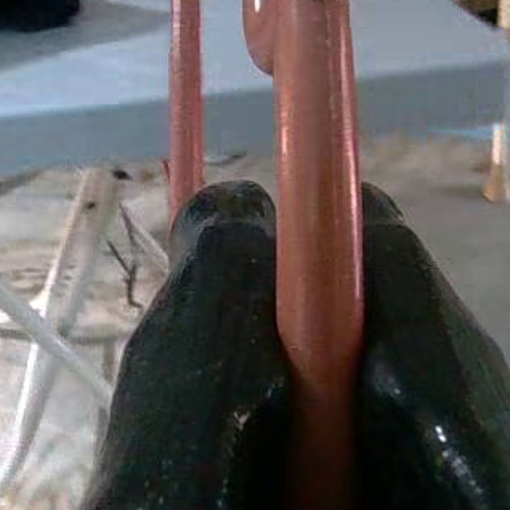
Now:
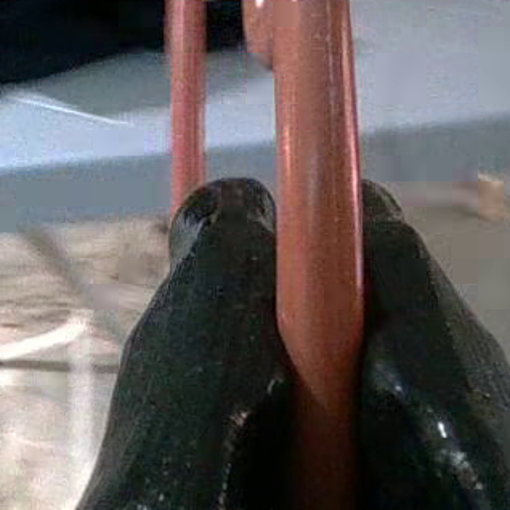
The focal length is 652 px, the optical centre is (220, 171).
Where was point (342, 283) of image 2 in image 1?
on the gripper
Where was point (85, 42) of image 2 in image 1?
out of view
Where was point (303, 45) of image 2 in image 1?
moved
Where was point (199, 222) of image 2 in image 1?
on the gripper
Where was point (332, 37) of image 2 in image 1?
on the gripper
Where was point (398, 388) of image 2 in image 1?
on the gripper
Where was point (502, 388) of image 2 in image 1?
on the gripper
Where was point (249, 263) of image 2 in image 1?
on the gripper
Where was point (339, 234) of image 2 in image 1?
on the gripper
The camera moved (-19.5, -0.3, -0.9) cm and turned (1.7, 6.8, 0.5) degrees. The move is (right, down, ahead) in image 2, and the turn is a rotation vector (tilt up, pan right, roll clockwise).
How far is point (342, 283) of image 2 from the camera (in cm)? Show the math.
In image 1: it moves with the camera, so can't triangulate
Estimated depth ≈ 6.1 cm
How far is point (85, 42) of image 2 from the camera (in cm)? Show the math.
In image 1: out of view, so can't triangulate
Estimated depth ≈ 43.5 cm
